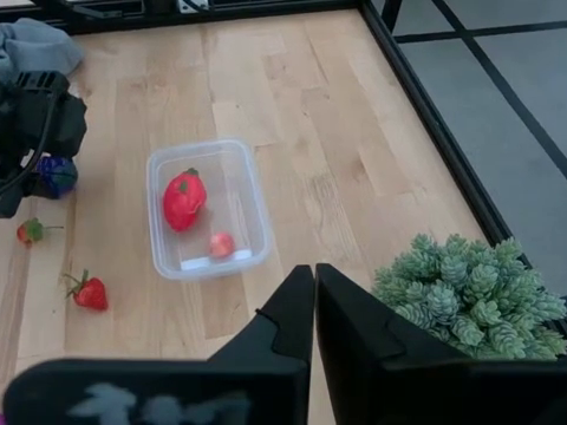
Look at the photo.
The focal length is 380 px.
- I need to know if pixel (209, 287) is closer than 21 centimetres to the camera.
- Nope.
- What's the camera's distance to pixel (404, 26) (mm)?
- Approximately 2194 millimetres.
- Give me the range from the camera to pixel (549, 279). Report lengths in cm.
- Roughly 137.3 centimetres.
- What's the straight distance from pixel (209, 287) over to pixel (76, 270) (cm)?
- That's roughly 15.3 centimetres.
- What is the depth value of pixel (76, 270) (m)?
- Approximately 0.421 metres.
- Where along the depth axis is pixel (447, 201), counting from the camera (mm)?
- Close to 495 millimetres.
